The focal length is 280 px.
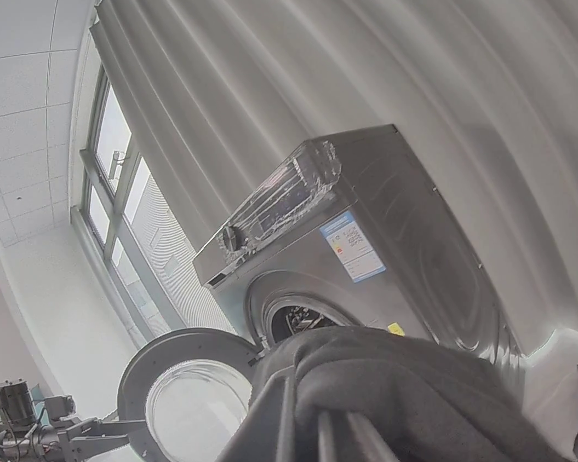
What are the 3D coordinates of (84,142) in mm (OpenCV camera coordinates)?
(-2287, -968, 2696)

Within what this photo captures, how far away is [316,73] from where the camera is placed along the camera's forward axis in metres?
0.835

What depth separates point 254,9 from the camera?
85.0cm

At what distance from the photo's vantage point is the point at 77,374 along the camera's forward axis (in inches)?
112.53

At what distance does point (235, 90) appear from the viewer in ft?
3.353

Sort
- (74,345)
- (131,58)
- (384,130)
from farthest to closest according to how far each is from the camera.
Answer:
1. (74,345)
2. (131,58)
3. (384,130)

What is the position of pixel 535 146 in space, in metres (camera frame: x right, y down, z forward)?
(0.607, -0.206, 0.539)

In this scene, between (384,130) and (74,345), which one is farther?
(74,345)

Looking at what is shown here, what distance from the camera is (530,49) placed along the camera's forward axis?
45.4 centimetres

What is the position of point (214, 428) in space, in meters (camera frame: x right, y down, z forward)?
(-0.202, 0.521, 0.655)

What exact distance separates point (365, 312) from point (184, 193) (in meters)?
1.204

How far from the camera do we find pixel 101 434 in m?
0.320

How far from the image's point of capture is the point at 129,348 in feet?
11.241

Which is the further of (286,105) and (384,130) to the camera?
(286,105)

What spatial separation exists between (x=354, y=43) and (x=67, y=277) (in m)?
4.329

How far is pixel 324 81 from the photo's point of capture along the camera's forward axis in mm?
832

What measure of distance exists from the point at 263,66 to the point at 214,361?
1.012 m

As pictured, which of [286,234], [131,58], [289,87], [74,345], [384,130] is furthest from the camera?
[74,345]

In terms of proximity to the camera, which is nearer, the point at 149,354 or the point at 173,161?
the point at 149,354

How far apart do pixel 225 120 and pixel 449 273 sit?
39.40 inches

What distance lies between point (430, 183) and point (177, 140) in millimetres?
1183

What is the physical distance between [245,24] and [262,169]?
1.806 ft

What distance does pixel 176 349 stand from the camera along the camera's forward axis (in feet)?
2.260
